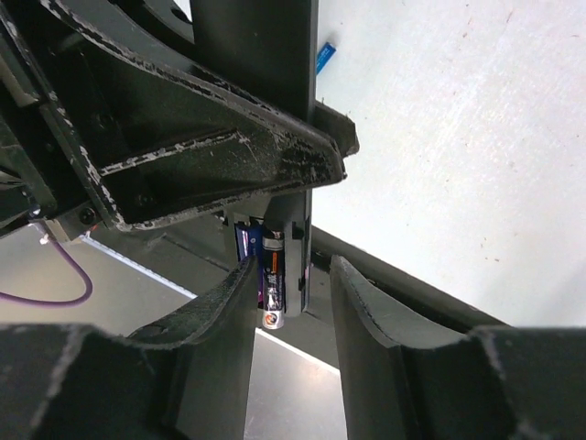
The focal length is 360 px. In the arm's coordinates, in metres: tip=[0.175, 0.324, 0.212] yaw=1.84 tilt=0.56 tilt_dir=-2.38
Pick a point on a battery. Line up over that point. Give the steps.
Battery: at (272, 275)
Where the gripper would land: (295, 260)
Error right in the picture ≈ -0.009 m
Error up in the picture ≈ -0.008 m
Picture right, in the arm's axes = (cos(yaw), sin(yaw)) = (cos(1.84), sin(1.84)) = (-0.266, 0.964)
Picture up, in the arm's axes = (-sin(yaw), cos(yaw)) = (-0.964, -0.266)
Move = error right × picture right + error up × picture up = -0.009 × (-0.266, 0.964) + (-0.008) × (-0.964, -0.266) = (0.010, -0.007) m
New position = tip + move = (0.175, 0.324) + (0.010, -0.007) = (0.185, 0.317) m
Length of the move = √(0.010² + (-0.007)²) = 0.012 m
Lined up already (within 0.02 m)? 0.012 < 0.02, so yes
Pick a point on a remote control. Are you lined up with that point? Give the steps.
Remote control: at (265, 56)
Where the gripper would land: (295, 260)
Error right in the picture ≈ -0.004 m
Error up in the picture ≈ 0.078 m
Picture right, in the arm's axes = (cos(yaw), sin(yaw)) = (cos(1.84), sin(1.84)) = (-0.266, 0.964)
Picture up, in the arm's axes = (-sin(yaw), cos(yaw)) = (-0.964, -0.266)
Move = error right × picture right + error up × picture up = -0.004 × (-0.266, 0.964) + 0.078 × (-0.964, -0.266) = (-0.074, -0.025) m
New position = tip + move = (0.175, 0.324) + (-0.074, -0.025) = (0.101, 0.299) m
Length of the move = √((-0.074)² + (-0.025)²) = 0.078 m
Lined up (within 0.02 m)? 0.078 ≥ 0.02, so no
